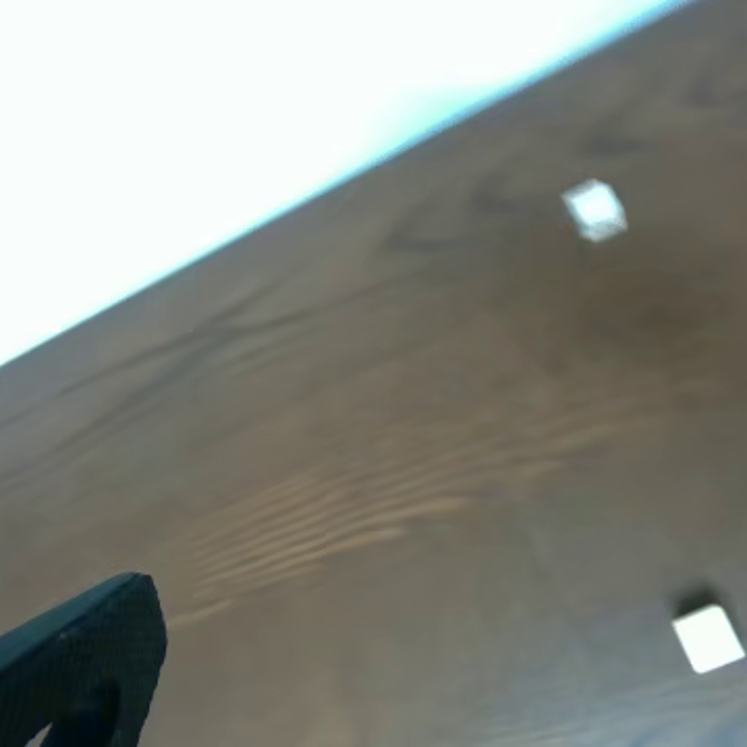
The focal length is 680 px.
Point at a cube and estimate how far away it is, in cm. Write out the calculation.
Location: (594, 206)
Edge pixels: (582, 183), (609, 237)
Size in pixels = √((609 - 582)² + (237 - 183)²) = 60 px
Real size ≈ 4.9 cm
Distance = focal length × real size / size in pixels = 680 × 4.9 / 60 = 55.5 cm
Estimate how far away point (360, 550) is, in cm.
52.9
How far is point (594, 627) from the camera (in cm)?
45.5
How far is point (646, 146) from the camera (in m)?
0.568
